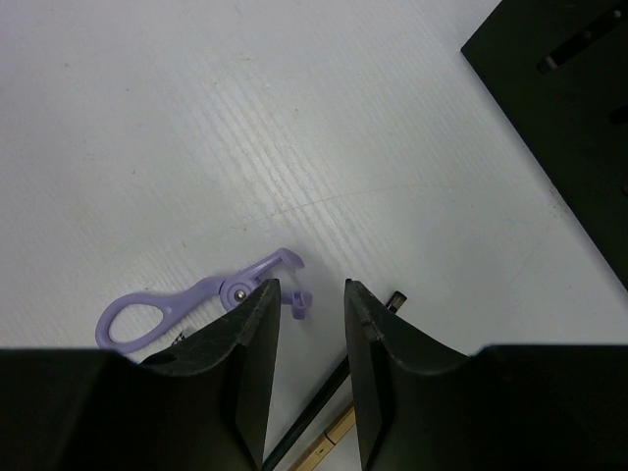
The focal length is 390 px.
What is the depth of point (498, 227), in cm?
19.1
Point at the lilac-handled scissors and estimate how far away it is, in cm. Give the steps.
Pixel: (191, 294)
Opposite edges: (96, 337), (295, 252)
Size in pixels = sqrt((295 - 96)^2 + (337 - 252)^2) = 216 px
Actual size: about 9.9 cm
Depth = focal length * actual size / size in pixels = 390 * 9.9 / 216 = 17.9 cm
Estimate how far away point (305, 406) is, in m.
0.181
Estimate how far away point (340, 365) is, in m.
0.183
